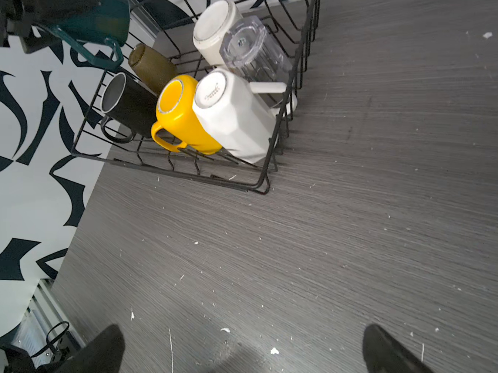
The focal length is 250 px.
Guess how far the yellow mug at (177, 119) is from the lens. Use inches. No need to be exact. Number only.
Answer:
13
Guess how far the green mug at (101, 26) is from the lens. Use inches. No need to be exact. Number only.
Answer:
13
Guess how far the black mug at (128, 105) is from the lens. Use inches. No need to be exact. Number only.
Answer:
17
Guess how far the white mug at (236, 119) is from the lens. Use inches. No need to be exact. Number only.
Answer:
11
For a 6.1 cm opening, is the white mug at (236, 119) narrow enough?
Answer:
No
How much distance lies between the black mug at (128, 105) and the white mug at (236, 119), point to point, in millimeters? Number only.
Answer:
263
